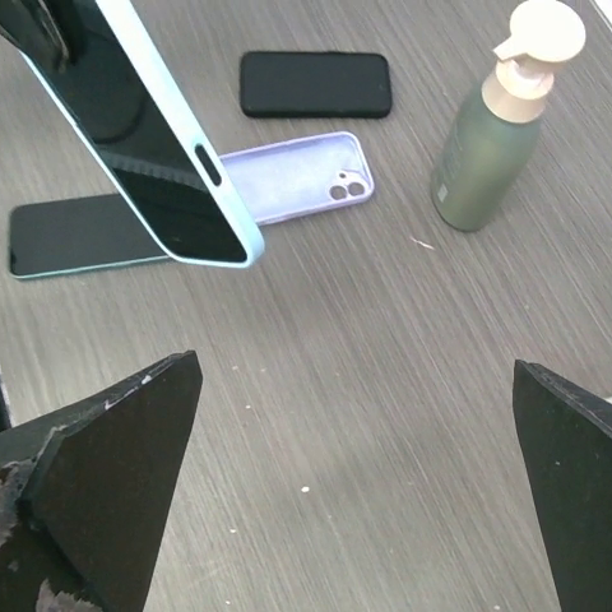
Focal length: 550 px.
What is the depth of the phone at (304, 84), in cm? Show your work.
Real span ≈ 15.0 cm
Edges: (240, 84), (390, 84)
Apparent span = 390 − 240 = 150 px
Depth = focal length × real span ÷ apparent span = 550 × 15.0 ÷ 150 = 55.0 cm
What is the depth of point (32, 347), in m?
0.45
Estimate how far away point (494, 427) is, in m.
0.47
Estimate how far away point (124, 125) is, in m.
0.23
